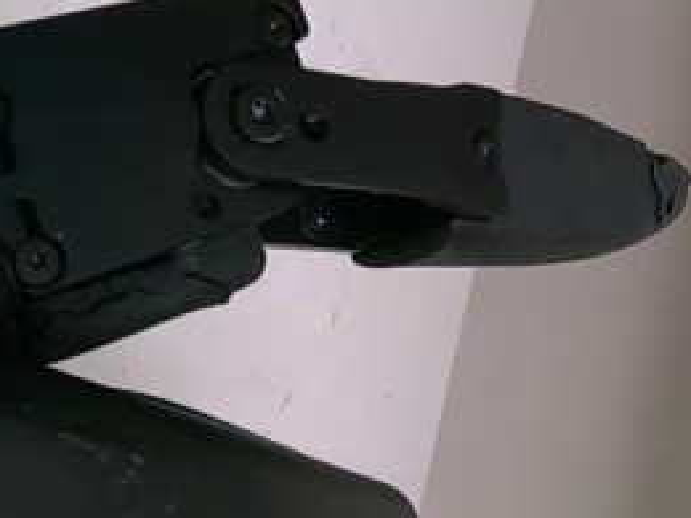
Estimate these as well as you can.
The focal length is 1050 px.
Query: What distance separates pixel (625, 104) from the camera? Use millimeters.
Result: 710 millimeters.
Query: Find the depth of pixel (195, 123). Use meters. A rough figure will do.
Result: 0.09 meters.
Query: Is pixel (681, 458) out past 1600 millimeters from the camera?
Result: No.
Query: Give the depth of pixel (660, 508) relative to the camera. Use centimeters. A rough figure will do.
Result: 65 centimeters.
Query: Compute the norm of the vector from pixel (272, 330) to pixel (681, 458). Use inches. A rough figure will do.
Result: 15 inches.
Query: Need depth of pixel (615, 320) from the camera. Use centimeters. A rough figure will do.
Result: 68 centimeters.
